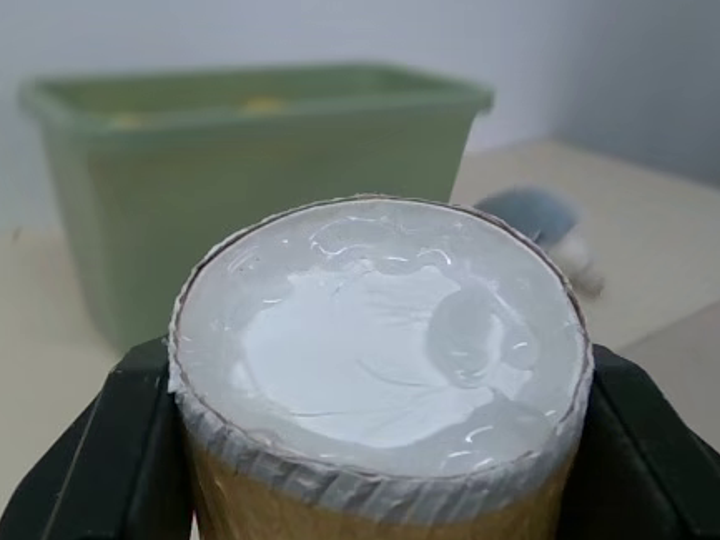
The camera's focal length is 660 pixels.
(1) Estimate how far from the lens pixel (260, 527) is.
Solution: 6.7 cm.
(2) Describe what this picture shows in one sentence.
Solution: A brown cylindrical object with a white rim and a shiny, whitish, translucent top is held between two dark gripper fingers, with a blurry green bin on a pale surface behind it.
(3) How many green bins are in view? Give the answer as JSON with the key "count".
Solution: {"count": 1}
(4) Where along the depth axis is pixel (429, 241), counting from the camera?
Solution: 9.3 cm.
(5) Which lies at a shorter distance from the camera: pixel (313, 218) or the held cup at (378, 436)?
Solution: The held cup at (378, 436).
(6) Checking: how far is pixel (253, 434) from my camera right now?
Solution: 6.4 cm.
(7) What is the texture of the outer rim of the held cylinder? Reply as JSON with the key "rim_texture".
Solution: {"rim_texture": "wrinkled"}
